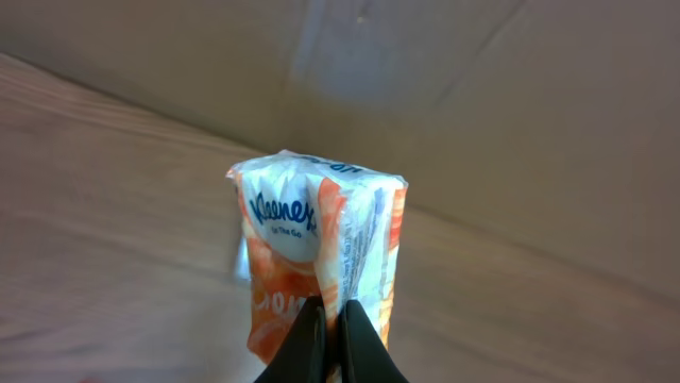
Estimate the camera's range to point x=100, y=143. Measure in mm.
384 millimetres.
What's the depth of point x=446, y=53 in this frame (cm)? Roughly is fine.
28 centimetres.
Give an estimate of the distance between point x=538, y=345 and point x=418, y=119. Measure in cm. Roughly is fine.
33 centimetres.
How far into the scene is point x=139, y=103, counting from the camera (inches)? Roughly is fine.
17 inches.
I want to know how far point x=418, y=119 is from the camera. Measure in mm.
345 millimetres.
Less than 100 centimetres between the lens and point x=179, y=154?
Yes.
